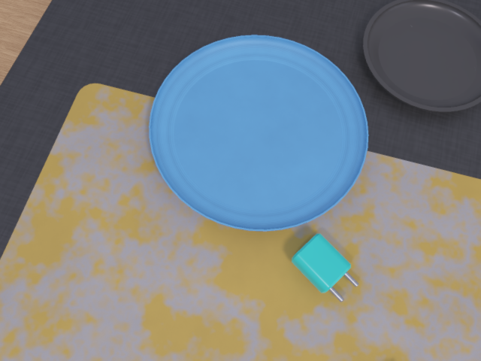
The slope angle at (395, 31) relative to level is 0°.
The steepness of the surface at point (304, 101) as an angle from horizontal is 0°.
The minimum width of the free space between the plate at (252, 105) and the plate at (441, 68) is 2.8 centimeters.
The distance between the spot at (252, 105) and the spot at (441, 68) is 21.3 centimeters.
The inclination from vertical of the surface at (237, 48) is 66°.
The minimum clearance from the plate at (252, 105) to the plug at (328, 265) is 1.3 centimeters.
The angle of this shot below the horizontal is 69°.
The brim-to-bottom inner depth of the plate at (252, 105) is 1.2 centimeters.
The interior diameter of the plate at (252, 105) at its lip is 21.2 centimeters.
